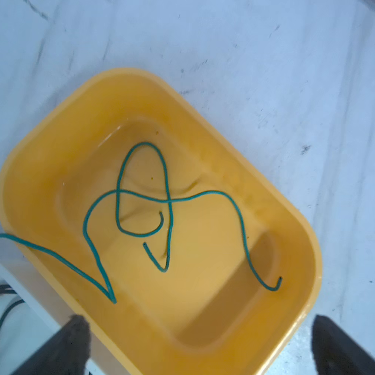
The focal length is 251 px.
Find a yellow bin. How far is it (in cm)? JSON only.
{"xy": [34, 177], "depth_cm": 21.6}
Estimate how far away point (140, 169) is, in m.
0.260
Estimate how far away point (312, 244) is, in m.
0.193
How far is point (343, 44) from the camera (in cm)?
29.8
